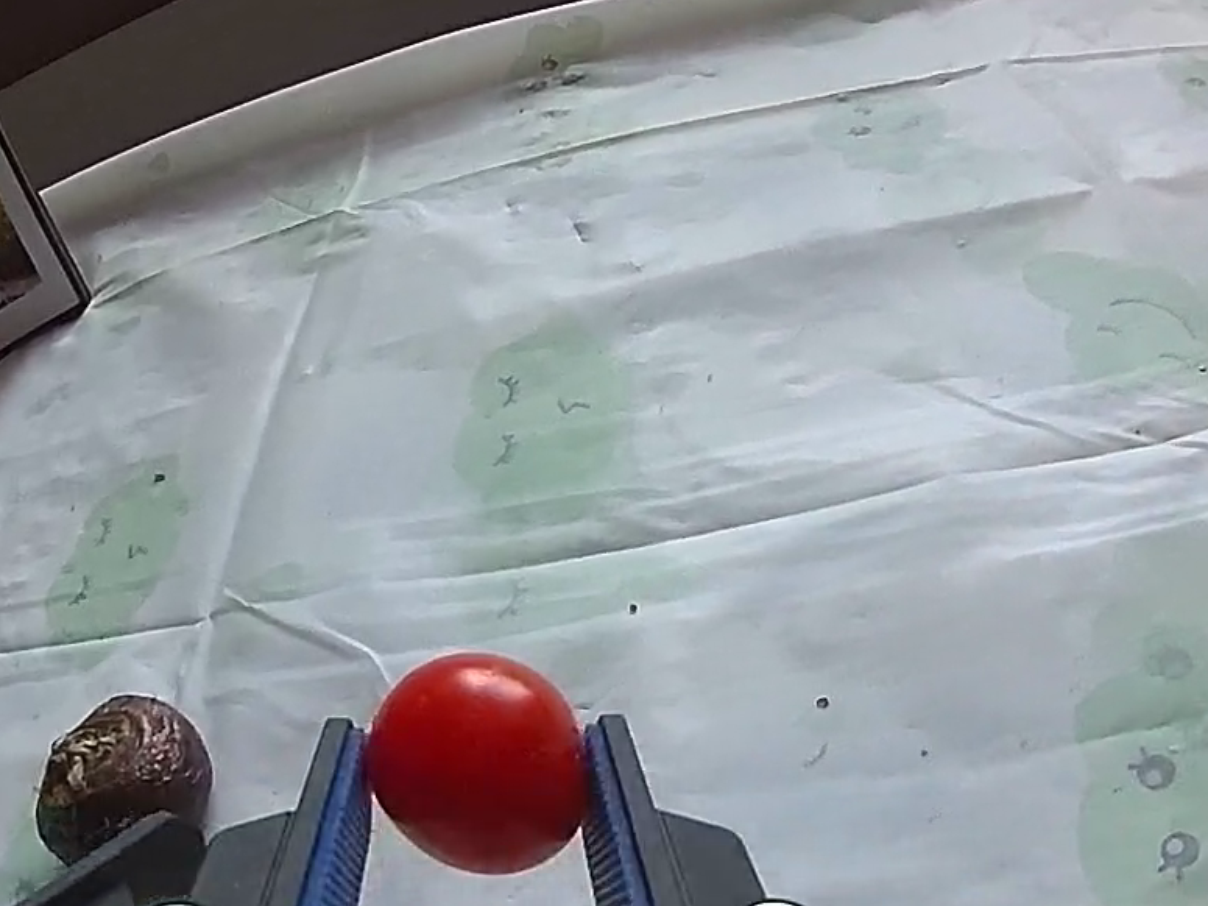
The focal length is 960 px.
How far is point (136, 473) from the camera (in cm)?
27.8
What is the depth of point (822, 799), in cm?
14.2
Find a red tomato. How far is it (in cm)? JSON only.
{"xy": [479, 764], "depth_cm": 11.0}
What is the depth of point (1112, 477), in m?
0.16
